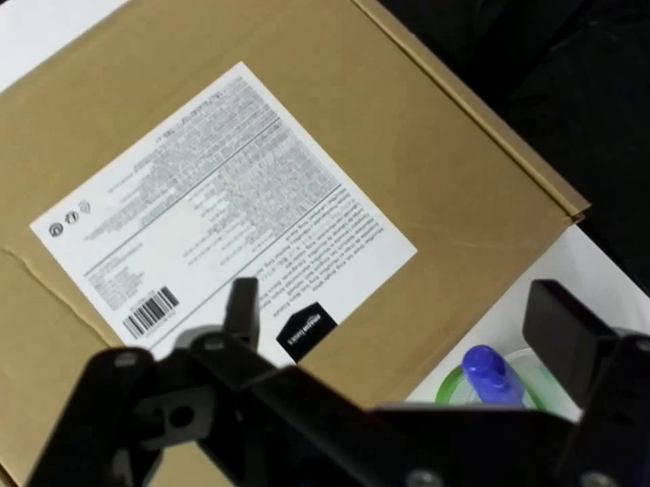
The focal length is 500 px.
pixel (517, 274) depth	25.4 centimeters
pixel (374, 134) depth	26.5 centimeters
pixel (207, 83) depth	26.4 centimeters
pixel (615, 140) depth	122.7 centimeters
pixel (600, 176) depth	120.9 centimeters
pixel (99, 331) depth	23.3 centimeters
